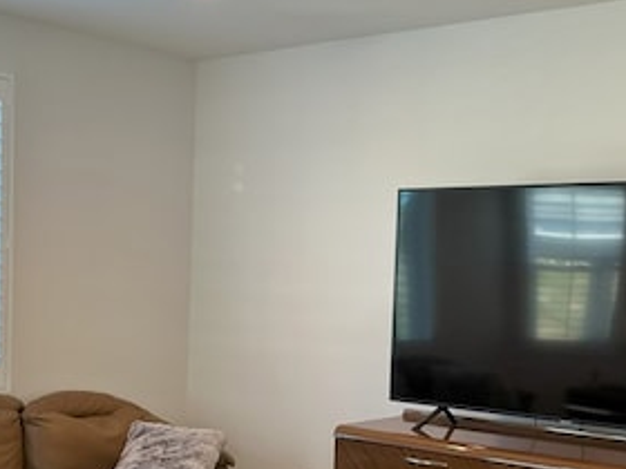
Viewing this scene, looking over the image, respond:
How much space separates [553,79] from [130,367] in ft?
8.58

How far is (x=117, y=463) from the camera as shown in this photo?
4686 millimetres

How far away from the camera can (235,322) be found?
559cm

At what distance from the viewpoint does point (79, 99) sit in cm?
519

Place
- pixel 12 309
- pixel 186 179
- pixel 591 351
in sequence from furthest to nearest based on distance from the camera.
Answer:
1. pixel 186 179
2. pixel 12 309
3. pixel 591 351

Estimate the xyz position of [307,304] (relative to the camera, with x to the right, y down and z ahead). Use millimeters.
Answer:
(-32, 375, 5314)

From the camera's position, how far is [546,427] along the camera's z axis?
14.3ft

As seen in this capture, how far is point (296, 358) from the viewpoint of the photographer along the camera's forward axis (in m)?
5.34

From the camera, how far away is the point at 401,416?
4.83 meters

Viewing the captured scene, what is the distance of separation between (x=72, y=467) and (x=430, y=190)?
205 cm

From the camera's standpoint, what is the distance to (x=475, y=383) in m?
4.29

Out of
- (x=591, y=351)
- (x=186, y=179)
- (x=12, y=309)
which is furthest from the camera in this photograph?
(x=186, y=179)

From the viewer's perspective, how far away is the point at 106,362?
531cm

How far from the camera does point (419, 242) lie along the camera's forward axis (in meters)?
4.48

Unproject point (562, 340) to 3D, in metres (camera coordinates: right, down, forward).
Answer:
(0.98, 0.43, 4.06)

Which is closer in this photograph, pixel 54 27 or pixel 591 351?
pixel 591 351

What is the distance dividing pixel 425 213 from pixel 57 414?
6.43 ft

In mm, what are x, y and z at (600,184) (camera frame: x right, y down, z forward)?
(1091, -183, 4004)

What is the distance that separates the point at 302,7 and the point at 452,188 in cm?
105

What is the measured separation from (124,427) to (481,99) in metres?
2.31

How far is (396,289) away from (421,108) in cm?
97

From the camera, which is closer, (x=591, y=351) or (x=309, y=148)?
(x=591, y=351)
